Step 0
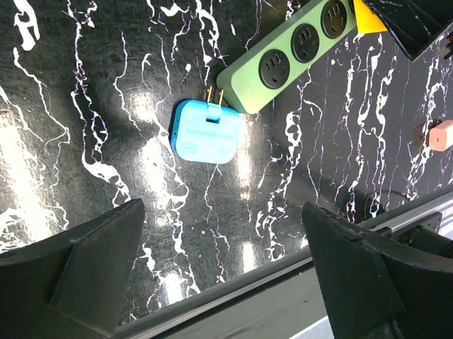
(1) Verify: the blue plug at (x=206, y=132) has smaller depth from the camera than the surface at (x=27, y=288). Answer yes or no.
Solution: No
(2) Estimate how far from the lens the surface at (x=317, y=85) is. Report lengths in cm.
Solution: 33.6 centimeters
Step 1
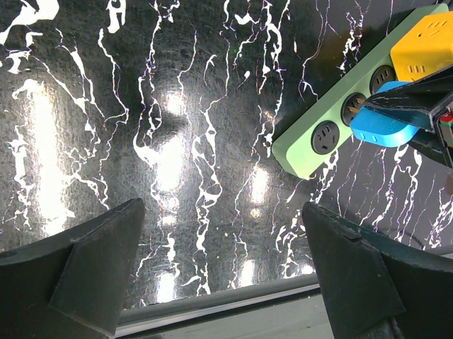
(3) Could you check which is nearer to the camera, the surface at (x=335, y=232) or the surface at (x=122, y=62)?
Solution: The surface at (x=335, y=232)
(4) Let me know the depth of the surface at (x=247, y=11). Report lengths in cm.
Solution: 24.8 centimeters
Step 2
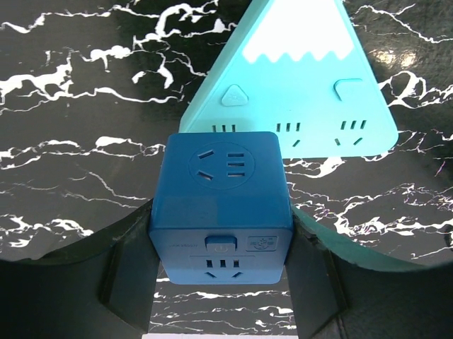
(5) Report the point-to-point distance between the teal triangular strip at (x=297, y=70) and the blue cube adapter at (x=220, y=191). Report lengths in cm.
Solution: 8.2 centimeters
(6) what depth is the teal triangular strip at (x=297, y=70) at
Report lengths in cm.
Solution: 15.0 centimeters
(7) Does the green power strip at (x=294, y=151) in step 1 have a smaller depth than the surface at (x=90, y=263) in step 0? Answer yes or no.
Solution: No
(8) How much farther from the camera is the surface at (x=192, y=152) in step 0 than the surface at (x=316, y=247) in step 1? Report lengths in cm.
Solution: 13.3 centimeters
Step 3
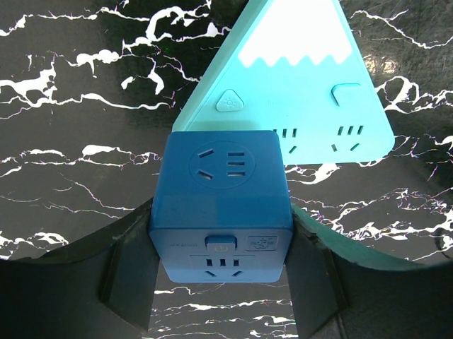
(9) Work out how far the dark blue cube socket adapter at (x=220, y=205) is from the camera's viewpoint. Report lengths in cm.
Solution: 11.6 centimeters
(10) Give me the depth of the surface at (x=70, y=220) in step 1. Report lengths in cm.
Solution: 24.7 centimeters
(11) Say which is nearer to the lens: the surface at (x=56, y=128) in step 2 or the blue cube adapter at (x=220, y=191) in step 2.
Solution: The blue cube adapter at (x=220, y=191) in step 2
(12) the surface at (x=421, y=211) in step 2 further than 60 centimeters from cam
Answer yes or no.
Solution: No
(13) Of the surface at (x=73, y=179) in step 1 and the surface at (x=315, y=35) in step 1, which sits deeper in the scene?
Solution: The surface at (x=315, y=35) in step 1
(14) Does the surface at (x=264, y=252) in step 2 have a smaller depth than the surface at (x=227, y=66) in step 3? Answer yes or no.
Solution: Yes
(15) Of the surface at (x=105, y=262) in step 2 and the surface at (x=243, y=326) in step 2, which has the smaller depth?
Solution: The surface at (x=105, y=262) in step 2
